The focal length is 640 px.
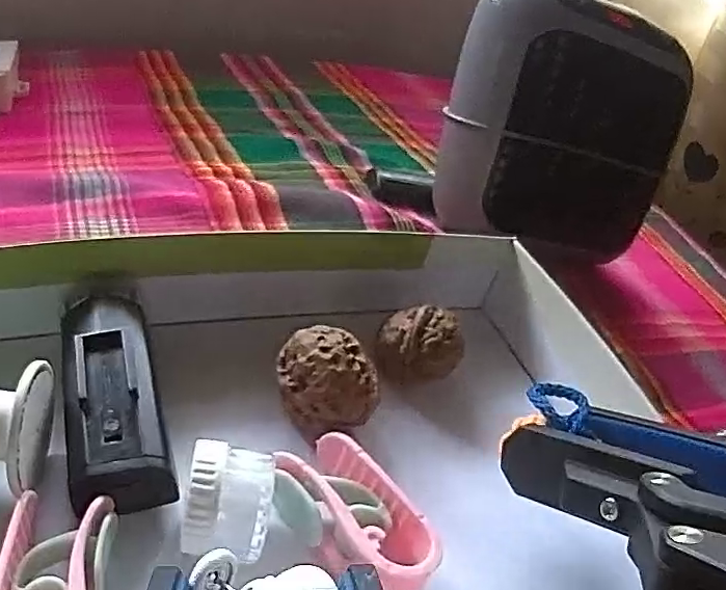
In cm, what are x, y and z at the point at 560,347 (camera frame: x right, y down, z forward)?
(7.0, 1.6, 22.0)

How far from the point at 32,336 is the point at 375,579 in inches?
5.21

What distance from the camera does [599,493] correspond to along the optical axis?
0.427ft

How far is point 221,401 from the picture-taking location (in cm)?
18.0

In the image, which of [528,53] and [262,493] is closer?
[262,493]

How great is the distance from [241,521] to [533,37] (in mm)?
214

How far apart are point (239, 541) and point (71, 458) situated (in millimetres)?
44

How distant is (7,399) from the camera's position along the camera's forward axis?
0.127 meters

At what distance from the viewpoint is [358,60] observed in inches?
22.48

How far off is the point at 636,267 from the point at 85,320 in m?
0.304

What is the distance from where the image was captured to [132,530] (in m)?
0.138

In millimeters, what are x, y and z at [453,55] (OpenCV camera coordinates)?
(95, -242, 610)

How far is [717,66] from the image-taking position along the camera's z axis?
632mm

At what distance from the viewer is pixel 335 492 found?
5.64 inches

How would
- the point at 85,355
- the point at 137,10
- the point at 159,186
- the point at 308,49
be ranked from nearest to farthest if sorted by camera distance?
the point at 85,355 → the point at 159,186 → the point at 137,10 → the point at 308,49

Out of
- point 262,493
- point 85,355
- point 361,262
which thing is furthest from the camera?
point 361,262

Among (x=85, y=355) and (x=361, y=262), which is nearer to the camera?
(x=85, y=355)

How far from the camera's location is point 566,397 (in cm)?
16.9

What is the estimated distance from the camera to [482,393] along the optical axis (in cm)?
21.6

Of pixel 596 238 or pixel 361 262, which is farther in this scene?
pixel 596 238

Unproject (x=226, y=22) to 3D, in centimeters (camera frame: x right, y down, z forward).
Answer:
(-10.4, -23.3, 49.8)

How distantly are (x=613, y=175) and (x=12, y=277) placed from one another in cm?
25.0

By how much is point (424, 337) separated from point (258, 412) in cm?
5.6
